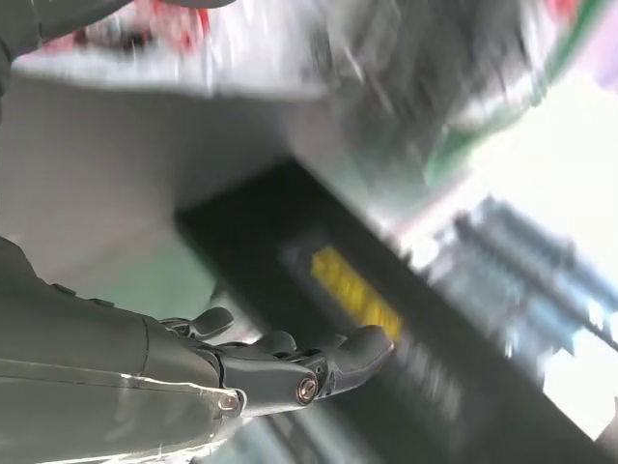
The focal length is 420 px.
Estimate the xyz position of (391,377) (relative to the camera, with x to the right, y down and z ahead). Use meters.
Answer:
(0.051, 0.091, 0.264)

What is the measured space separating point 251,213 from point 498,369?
20.7 cm

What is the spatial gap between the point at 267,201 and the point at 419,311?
14.7cm

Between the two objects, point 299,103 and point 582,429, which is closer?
point 582,429

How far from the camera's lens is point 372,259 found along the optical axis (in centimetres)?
31.5

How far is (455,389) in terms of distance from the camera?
0.849ft

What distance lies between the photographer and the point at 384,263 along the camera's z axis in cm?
31.2

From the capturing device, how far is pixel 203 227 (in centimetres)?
32.8

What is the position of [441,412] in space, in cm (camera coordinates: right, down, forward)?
(7.9, 10.8, 25.1)

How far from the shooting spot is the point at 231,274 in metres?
0.306

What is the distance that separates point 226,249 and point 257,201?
5.2 cm

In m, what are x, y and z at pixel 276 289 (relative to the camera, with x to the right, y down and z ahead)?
(-0.024, 0.041, 0.299)

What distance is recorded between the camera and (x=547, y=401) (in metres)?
0.254

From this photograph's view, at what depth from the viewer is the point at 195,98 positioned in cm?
27.7

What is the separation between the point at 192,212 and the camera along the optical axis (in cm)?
33.5

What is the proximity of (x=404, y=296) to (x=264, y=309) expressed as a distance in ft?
0.324

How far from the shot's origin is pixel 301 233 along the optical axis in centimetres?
32.8

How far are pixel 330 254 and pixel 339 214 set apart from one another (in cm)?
4.0

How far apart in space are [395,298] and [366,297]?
20 mm
